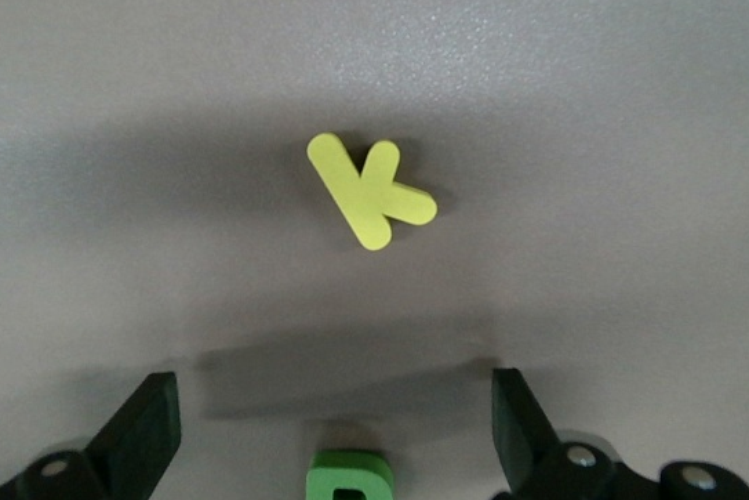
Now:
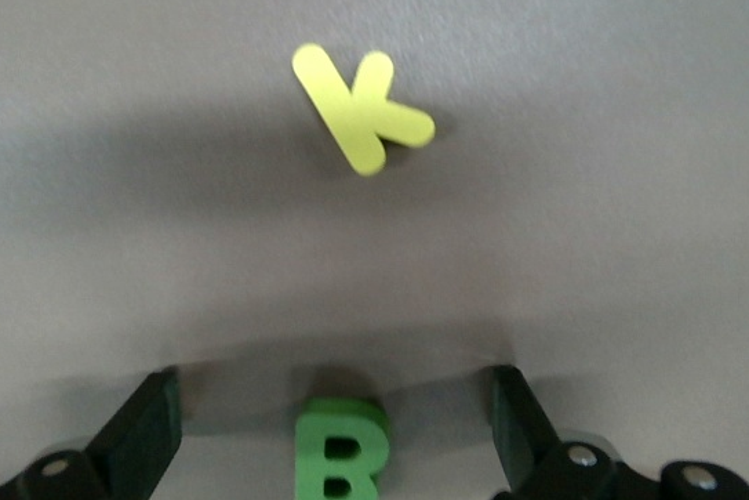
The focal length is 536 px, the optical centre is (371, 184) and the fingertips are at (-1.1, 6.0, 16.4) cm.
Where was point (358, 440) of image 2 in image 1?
[364, 492]
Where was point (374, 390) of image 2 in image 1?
[379, 439]
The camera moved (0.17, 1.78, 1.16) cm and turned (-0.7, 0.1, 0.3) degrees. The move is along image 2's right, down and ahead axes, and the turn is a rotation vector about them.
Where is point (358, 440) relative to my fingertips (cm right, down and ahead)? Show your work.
Same point in image 1: (364, 492)
Lens distortion: small
Corrected for the turn = (364, 492) rotated by (0.7, -0.1, -0.3) degrees = (365, 483)
Disparity in y = 483 - 440 = 43 px
Pixels from centre = 483 - 184 = 299 px
Depth = (focal length * move down - pixels from centre * move ahead) / disparity = (536 * 1.78 - 299 * 1.16) / 43 = (954.08 - 346.84) / 43 = 607.24 / 43 = 14.1 cm
Right of the camera = (x - centre x) * depth / focal length = (358 - 371) * 14.1 / 536 = -0.3 cm
Down from the camera = (y - centre y) * depth / focal length = (440 - 184) * 14.1 / 536 = 6.7 cm
Offset = (right, down, depth) - fingertips = (-0.3, 6.7, 14.1) - (-1.1, 6.0, 16.4) = (0.8, 0.7, -2.3) cm
Is that point where the fingertips would close? yes
